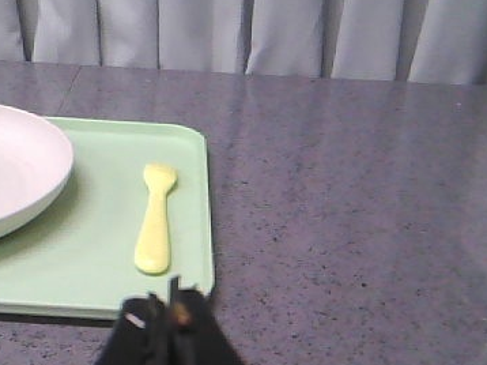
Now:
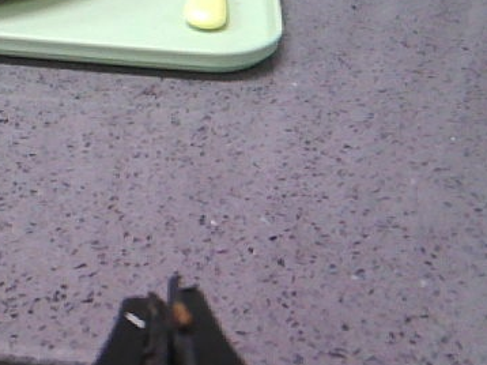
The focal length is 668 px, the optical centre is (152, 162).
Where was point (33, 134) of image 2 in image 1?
out of view
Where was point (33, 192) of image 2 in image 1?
out of view
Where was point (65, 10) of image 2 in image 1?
[34, 254]
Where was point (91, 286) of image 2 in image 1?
out of view
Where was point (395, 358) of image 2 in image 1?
out of view
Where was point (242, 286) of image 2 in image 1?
out of view
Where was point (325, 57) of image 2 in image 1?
[250, 299]
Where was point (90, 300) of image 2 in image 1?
out of view
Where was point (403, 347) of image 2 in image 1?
out of view
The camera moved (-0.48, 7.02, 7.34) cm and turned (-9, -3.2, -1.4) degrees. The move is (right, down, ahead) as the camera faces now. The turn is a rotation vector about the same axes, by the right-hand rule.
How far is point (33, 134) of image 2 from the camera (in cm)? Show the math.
Same point in image 1: out of view, so can't triangulate
Depth ~ 25.9 cm
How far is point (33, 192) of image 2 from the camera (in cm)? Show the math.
Same point in image 1: out of view, so can't triangulate
Depth ~ 22.9 cm
